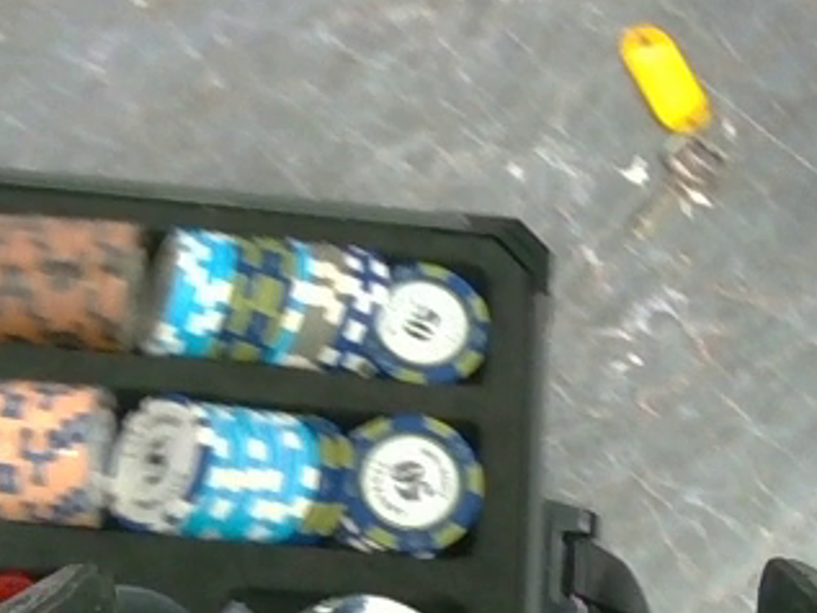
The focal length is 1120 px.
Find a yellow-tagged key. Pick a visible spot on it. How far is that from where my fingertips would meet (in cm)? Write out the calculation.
Where the fingertips would meet: at (430, 583), depth ≈ 14.9 cm
Yellow-tagged key: at (658, 68), depth ≈ 43.0 cm
Forward = object depth - fingertip depth = 43.0 - 14.9 = 28.1 cm
Right of the fingertips ≈ 8.4 cm
Down from the fingertips ≈ -16.4 cm
Straight-line distance = sqrt(forward^2 + right^2 + down^2) = sqrt(28.1^2 + 8.4^2 + (-16.4)^2) = 33.6 cm
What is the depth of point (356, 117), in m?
0.41
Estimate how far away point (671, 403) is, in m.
0.39
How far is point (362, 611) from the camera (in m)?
0.30
